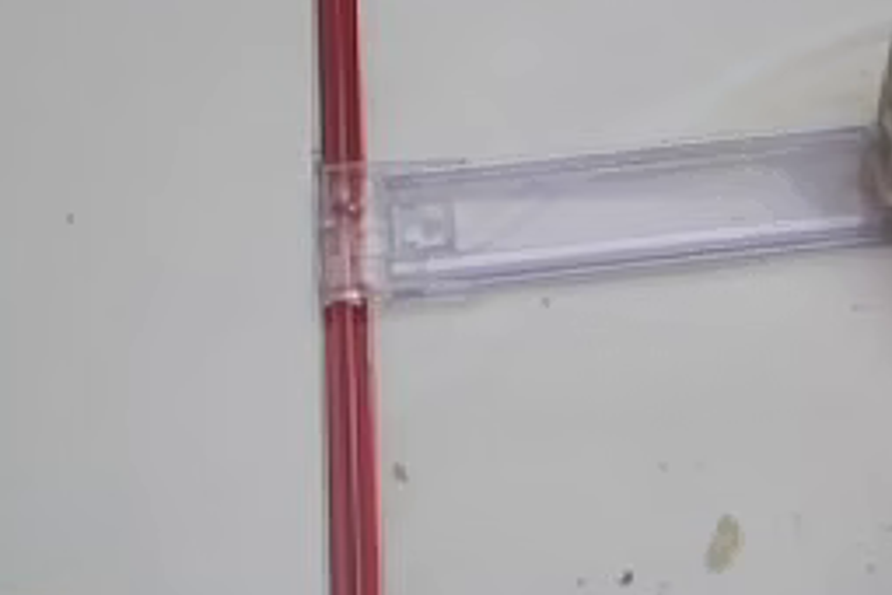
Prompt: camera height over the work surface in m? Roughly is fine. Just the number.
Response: 0.33

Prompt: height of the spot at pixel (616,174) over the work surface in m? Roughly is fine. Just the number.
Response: 0.00

